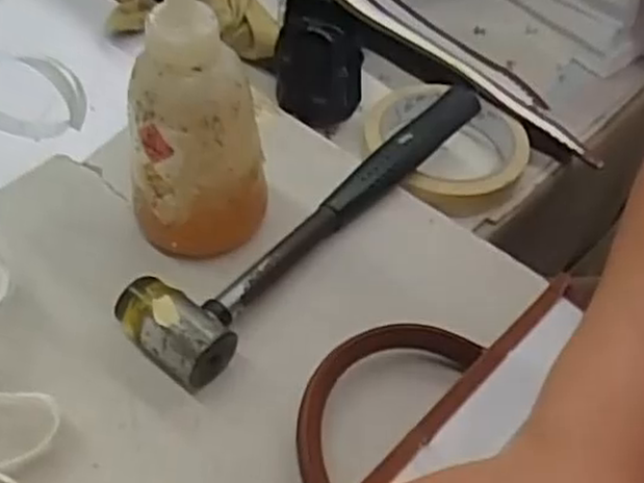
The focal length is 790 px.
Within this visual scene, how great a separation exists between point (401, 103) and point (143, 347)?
23.0 centimetres

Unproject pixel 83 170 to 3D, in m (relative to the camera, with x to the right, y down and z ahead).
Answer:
(-0.130, -0.039, 0.432)

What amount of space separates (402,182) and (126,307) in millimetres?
165

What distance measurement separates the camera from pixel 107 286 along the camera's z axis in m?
0.39

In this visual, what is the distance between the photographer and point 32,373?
0.35m

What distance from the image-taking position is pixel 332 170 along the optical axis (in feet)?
1.47

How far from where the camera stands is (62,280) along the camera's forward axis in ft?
1.27

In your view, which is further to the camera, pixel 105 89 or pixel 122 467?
pixel 105 89

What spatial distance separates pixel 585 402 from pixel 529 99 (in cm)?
26.9

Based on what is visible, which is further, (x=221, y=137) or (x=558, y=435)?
(x=221, y=137)

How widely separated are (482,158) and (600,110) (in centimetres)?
9.9

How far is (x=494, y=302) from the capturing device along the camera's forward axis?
1.251 ft

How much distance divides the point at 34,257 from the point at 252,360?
124 mm

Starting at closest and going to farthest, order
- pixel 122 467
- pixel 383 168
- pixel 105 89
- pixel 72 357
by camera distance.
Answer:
1. pixel 122 467
2. pixel 72 357
3. pixel 383 168
4. pixel 105 89

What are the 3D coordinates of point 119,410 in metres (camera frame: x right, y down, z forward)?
(-0.088, 0.074, 0.342)

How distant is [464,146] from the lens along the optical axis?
1.576ft

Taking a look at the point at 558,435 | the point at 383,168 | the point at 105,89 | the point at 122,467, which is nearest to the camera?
the point at 558,435

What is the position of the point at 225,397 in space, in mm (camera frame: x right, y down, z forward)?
(-43, 69, 351)

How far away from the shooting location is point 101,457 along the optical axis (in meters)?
0.33

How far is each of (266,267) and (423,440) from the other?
10.9cm

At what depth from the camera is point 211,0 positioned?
0.50 metres

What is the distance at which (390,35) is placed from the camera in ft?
1.72

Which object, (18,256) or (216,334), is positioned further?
(18,256)
